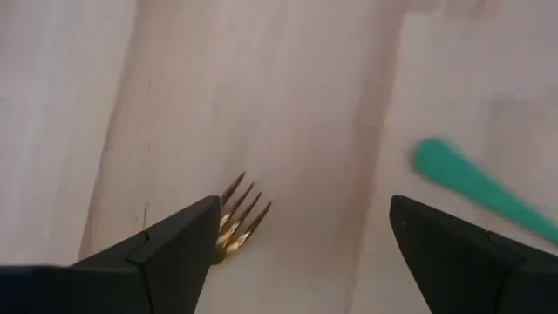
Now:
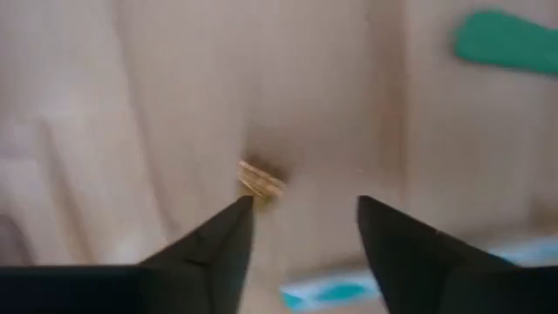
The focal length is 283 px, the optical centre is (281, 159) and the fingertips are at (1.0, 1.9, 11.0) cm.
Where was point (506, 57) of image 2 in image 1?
[449, 180]
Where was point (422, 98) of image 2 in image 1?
[384, 196]
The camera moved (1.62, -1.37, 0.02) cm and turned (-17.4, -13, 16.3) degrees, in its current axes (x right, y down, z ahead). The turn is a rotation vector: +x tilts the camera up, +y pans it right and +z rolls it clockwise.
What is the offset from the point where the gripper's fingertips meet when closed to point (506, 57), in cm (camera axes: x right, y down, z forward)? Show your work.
In image 1: (449, 180)
Lens distortion: small
With the camera's turn undone = (449, 180) rotated by (17.4, 13, -16.3) degrees = (550, 17)
Shift in x = 550 - 506 = 44 px
Pixels from centre = 550 - 281 = 269 px
Depth = (focal length * move right - pixels from centre * move ahead) / shift = (283 * 1.62 - 269 * 0.02) / 44 = (458.46 - 5.38) / 44 = 453.08 / 44 = 10.3 cm
Right of the camera = (x - centre x) * depth / focal length = (506 - 281) * 10.3 / 283 = 8.2 cm
Down from the camera = (y - centre y) * depth / focal length = (57 - 159) * 10.3 / 283 = -3.7 cm
From the fingertips = (right, down, depth) - fingertips = (8.2, -3.7, 10.3) - (1.0, 1.9, 11.0) = (7.2, -5.6, -0.7) cm
Between the fingers? no
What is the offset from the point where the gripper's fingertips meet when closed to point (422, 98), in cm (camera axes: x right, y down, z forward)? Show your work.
In image 1: (384, 196)
Lens distortion: small
With the camera's turn undone = (384, 196) rotated by (17.4, 13, -16.3) degrees = (462, 64)
Shift in x = 462 - 422 = 40 px
Pixels from centre = 462 - 281 = 181 px
Depth = (focal length * move right - pixels from centre * move ahead) / shift = (283 * 1.62 - 181 * 0.02) / 40 = (458.46 - 3.62) / 40 = 454.84 / 40 = 11.4 cm
Right of the camera = (x - centre x) * depth / focal length = (422 - 281) * 11.4 / 283 = 5.7 cm
Down from the camera = (y - centre y) * depth / focal length = (98 - 159) * 11.4 / 283 = -2.5 cm
From the fingertips = (right, down, depth) - fingertips = (5.7, -2.5, 11.4) - (1.0, 1.9, 11.0) = (4.7, -4.4, 0.4) cm
Between the fingers? no
